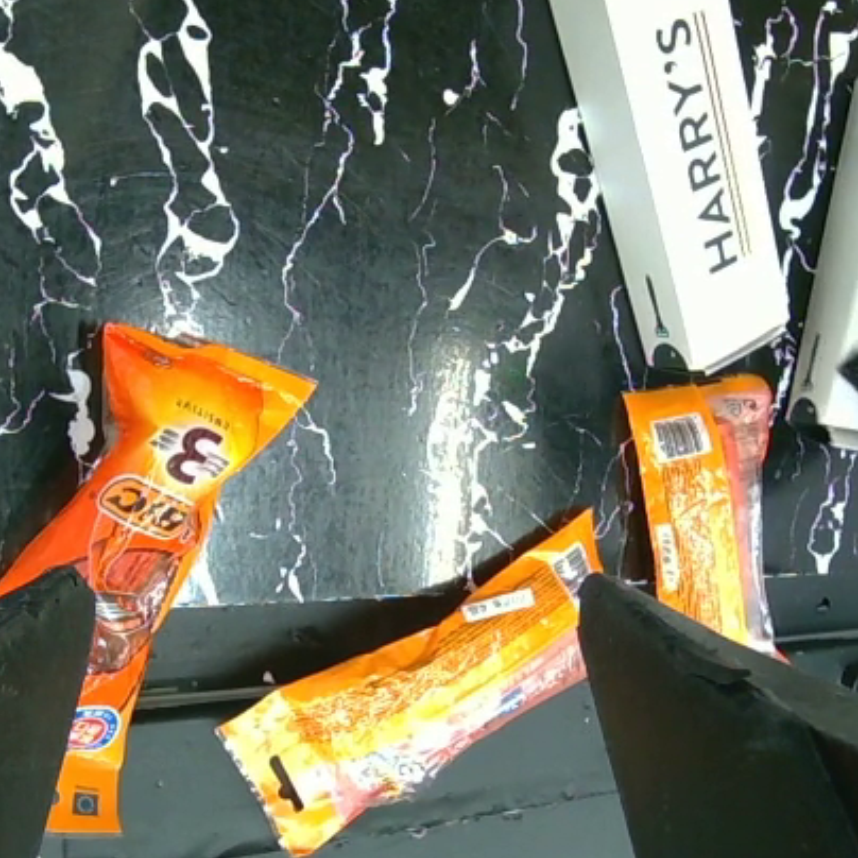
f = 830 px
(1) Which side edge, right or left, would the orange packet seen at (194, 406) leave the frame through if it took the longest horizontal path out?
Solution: Right
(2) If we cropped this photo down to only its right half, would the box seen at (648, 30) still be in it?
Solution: Yes
